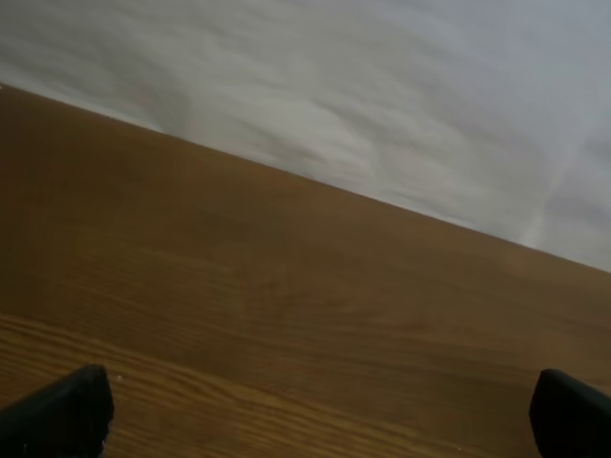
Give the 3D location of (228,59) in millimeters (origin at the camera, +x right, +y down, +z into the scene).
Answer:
(-101, -224, 582)

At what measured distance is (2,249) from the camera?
0.359 meters

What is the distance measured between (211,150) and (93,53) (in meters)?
0.200

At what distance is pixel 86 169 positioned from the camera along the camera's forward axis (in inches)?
19.93

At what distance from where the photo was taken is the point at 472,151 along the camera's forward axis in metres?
0.593

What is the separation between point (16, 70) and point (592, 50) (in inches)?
30.09

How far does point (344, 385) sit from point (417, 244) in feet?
0.904

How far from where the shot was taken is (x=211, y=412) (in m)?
0.281

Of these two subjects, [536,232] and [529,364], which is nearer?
[529,364]

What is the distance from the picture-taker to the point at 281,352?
1.117 feet

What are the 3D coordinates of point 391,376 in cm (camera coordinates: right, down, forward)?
(6.9, 11.8, 34.7)

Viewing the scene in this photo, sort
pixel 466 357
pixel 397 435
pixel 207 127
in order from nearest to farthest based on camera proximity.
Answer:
1. pixel 397 435
2. pixel 466 357
3. pixel 207 127

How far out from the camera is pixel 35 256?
1.191ft

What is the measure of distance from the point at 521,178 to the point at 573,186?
0.237ft

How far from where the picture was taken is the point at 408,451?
0.290 metres

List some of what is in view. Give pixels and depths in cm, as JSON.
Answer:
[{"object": "white wall", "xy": [434, 100], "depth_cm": 57.0}]

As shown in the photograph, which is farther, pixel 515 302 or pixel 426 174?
pixel 426 174

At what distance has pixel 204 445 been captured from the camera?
26.2 centimetres
